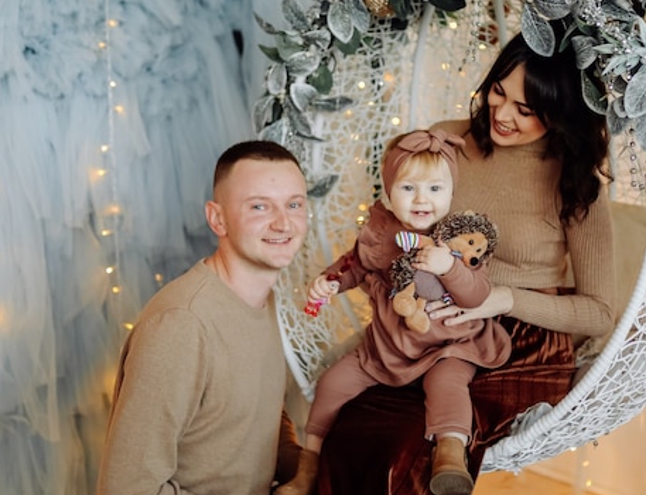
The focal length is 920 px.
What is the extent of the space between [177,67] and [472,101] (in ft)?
3.05

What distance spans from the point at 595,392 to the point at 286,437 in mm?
684

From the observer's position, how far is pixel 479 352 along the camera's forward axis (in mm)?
1943

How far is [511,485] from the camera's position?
302 centimetres

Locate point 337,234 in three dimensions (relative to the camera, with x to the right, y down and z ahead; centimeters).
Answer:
(4, -4, 240)

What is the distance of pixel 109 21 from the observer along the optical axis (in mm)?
2539

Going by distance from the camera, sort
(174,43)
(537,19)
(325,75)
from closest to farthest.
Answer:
(537,19), (325,75), (174,43)

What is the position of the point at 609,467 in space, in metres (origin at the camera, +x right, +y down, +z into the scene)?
(0.90, 0.69, 2.88)

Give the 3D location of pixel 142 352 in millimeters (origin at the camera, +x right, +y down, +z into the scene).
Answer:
(-321, 187, 1653)

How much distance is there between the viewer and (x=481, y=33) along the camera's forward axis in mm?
2541

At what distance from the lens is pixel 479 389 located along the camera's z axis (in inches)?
75.4

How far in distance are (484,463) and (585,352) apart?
391 mm

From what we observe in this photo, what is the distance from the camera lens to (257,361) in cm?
183

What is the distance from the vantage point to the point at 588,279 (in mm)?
1998

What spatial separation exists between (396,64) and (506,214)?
1.78 ft

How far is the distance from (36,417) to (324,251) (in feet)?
2.93

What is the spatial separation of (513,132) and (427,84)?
0.52 metres

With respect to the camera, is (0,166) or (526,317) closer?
(526,317)

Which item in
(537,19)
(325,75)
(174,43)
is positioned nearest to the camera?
(537,19)

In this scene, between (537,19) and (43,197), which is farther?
(43,197)

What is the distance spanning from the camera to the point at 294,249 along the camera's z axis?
71.7 inches

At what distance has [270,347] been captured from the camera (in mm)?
1896

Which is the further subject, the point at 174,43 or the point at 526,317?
the point at 174,43
